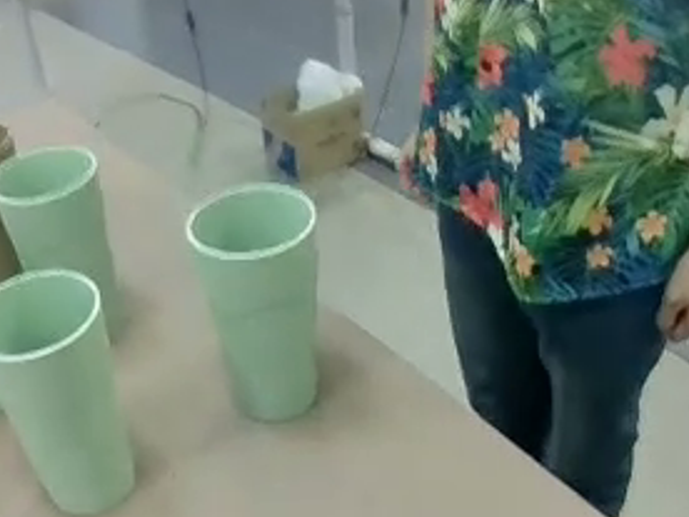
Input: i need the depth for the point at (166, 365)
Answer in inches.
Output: 28.6
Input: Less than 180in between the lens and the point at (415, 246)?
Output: yes
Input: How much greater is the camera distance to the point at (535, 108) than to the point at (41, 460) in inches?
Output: 9.9
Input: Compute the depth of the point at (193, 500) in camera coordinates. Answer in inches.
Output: 23.9
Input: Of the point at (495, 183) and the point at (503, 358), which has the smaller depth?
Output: point at (495, 183)
